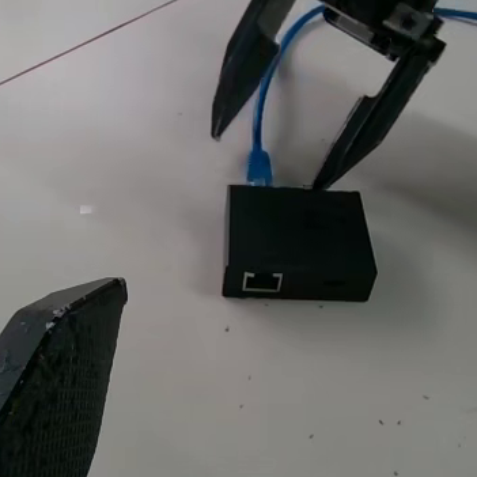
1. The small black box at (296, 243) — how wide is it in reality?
Measured across, the small black box at (296, 243) comes to 54 millimetres.
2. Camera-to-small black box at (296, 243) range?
The z-distance from the camera to the small black box at (296, 243) is 200 millimetres.
